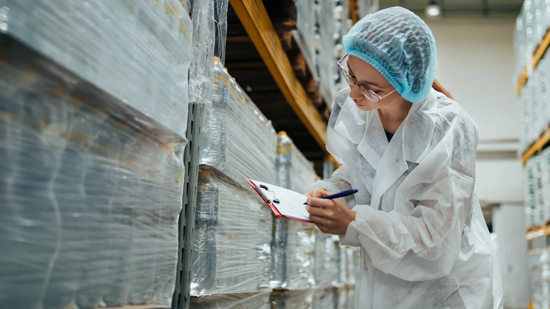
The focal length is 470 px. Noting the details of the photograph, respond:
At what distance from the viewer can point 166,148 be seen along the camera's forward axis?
1.33 meters

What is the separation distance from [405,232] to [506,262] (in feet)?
36.2

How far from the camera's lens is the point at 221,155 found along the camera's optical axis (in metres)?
1.83

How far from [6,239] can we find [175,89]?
0.67m

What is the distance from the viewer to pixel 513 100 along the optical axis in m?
11.7

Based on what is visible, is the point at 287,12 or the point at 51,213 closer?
the point at 51,213

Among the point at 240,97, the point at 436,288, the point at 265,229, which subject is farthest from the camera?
the point at 265,229

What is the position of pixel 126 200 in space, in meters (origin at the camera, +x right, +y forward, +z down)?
(-0.34, 1.09, 0.11)

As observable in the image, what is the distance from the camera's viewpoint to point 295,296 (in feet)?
10.3

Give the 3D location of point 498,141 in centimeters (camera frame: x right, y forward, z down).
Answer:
(546, 1156, -33)

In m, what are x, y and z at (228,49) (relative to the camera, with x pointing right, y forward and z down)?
(-0.29, 2.97, -0.66)

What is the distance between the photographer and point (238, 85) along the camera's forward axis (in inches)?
82.7

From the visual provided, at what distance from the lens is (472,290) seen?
5.41 feet

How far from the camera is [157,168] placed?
4.14 feet

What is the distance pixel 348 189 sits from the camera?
205 cm

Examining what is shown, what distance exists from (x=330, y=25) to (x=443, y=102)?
2879mm

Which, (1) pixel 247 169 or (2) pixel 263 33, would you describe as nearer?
(1) pixel 247 169

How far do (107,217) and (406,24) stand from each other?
116cm

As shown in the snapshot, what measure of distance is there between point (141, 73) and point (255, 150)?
1308 mm

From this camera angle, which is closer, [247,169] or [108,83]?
[108,83]

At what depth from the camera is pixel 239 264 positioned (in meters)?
2.09

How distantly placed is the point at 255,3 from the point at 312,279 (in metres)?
2.26

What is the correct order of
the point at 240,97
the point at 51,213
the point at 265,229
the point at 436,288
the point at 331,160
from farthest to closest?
the point at 331,160 → the point at 265,229 → the point at 240,97 → the point at 436,288 → the point at 51,213
